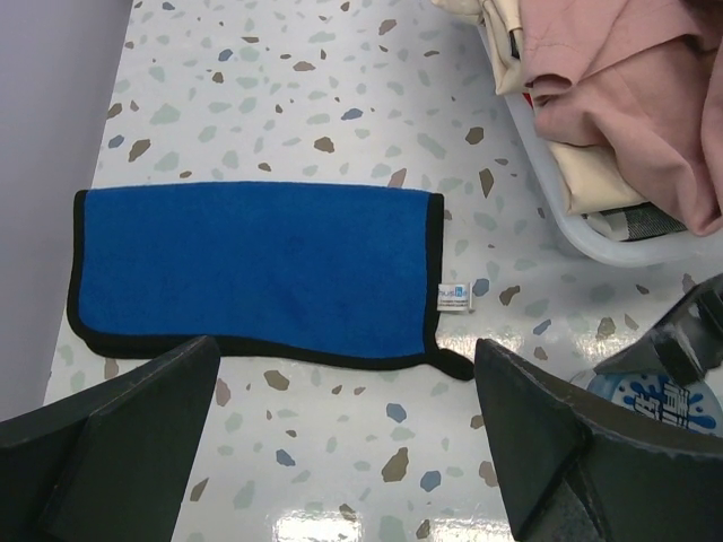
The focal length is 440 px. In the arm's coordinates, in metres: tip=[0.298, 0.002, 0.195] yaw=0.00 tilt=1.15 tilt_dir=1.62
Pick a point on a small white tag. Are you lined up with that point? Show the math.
Small white tag: pixel (453, 298)
Going straight down, the gripper lands at: (378, 384)
Error right in the picture ≈ 0.057 m
Error up in the picture ≈ 0.062 m
Picture right, in the arm's axes = (cos(yaw), sin(yaw)) = (cos(0.00), sin(0.00)) = (1.000, 0.000)
Picture up, in the arm's axes = (-sin(yaw), cos(yaw)) = (0.000, 1.000)
Move = error right × picture right + error up × picture up = 0.057 × (1.000, 0.000) + 0.062 × (0.000, 1.000) = (0.057, 0.062) m
Target = tip + move = (0.298, 0.002) + (0.057, 0.062) = (0.355, 0.064) m
Distance to move = √(0.057² + 0.062²) = 0.084 m
Lined up (within 0.02 m)? 0.084 ≥ 0.02, so no
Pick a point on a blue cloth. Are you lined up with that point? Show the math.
Blue cloth: pixel (307, 268)
Going straight down, the gripper lands at: (378, 384)
Error right in the picture ≈ -0.056 m
Error up in the picture ≈ 0.088 m
Picture right, in the arm's axes = (cos(yaw), sin(yaw)) = (cos(0.00), sin(0.00)) = (1.000, 0.000)
Picture up, in the arm's axes = (-sin(yaw), cos(yaw)) = (0.000, 1.000)
Move = error right × picture right + error up × picture up = -0.056 × (1.000, 0.000) + 0.088 × (0.000, 1.000) = (-0.056, 0.088) m
Target = tip + move = (0.298, 0.002) + (-0.056, 0.088) = (0.242, 0.090) m
Distance to move = √((-0.056)² + 0.088²) = 0.104 m
Lined up (within 0.02 m)? 0.104 ≥ 0.02, so no
